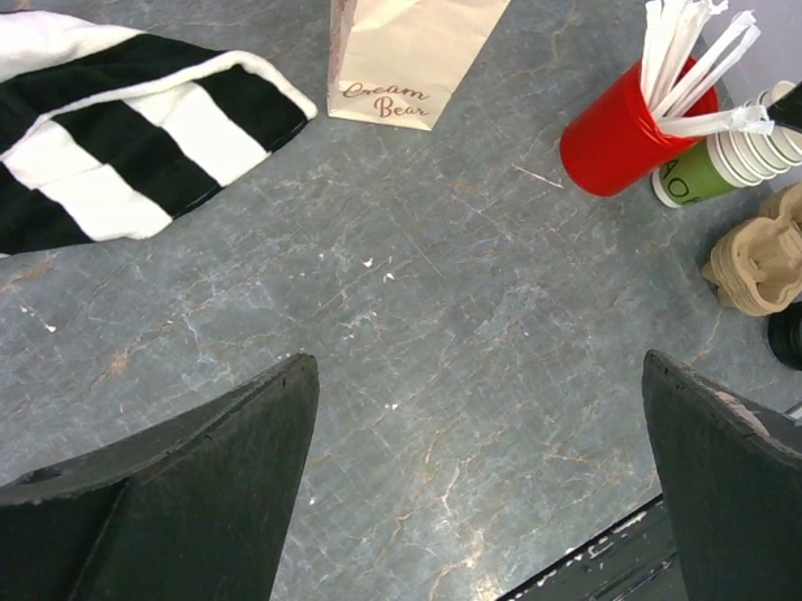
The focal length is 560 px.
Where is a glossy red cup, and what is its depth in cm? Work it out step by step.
Location: (615, 146)
Edges: (593, 104), (647, 172)
Apparent span = √((647 - 593)² + (172 - 104)²) = 87 px
Real span ≈ 9.6 cm
Depth = focal length × real span / apparent span = 560 × 9.6 / 87 = 61.8 cm
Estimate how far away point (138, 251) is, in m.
0.489
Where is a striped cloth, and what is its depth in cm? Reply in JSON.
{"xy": [98, 122], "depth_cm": 48.8}
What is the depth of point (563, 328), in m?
0.633
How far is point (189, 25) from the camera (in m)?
0.549
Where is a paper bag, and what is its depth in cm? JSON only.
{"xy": [412, 22], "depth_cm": 45.3}
